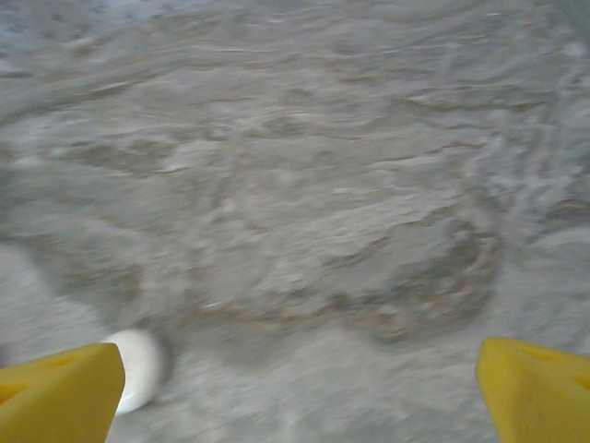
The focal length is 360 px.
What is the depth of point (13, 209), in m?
0.33
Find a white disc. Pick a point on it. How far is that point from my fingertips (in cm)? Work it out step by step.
Where the fingertips would meet: pixel (300, 358), depth: about 9.3 cm
White disc: pixel (140, 348), depth: about 22.2 cm
Ahead = object depth - fingertip depth = 22.2 - 9.3 = 12.9 cm
Right of the fingertips: about -9.8 cm
Down from the fingertips: about 4.3 cm
Straight-line distance = sqrt(ahead^2 + right^2 + down^2) = sqrt(12.9^2 + (-9.8)^2 + 4.3^2) = 16.8 cm
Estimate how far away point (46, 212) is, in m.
0.32
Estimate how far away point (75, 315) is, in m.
0.26
